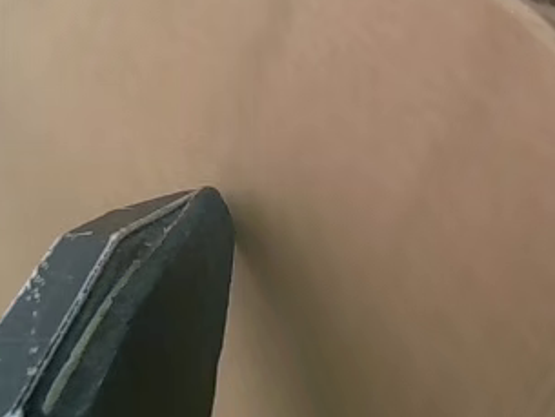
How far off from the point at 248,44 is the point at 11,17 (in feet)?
0.230

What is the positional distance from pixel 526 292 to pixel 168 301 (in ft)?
0.115

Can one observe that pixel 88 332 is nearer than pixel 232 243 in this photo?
Yes

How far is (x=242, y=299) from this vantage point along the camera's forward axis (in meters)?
0.103

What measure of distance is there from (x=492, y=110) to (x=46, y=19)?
93 millimetres

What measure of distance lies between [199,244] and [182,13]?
0.037 m

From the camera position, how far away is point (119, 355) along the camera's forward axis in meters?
0.065

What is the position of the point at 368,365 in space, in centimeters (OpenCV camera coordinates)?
(1.1, 1.8, 8.5)

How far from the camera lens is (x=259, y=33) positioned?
0.304 ft

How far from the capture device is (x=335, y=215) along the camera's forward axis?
84 mm

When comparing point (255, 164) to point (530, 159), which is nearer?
point (530, 159)

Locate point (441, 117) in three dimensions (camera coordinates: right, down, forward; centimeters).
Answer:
(1.7, -0.9, 7.1)

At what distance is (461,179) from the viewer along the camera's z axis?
70 millimetres

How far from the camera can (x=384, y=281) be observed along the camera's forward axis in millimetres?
81

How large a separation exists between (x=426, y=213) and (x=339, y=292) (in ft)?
0.060

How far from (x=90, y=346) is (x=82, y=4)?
7.4 centimetres

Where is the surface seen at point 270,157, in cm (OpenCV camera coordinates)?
(-0.1, -0.7, 9.3)

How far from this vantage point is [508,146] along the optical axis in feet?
0.217

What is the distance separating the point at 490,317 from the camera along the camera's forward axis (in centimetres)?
6.8

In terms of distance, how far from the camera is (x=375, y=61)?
0.077 metres
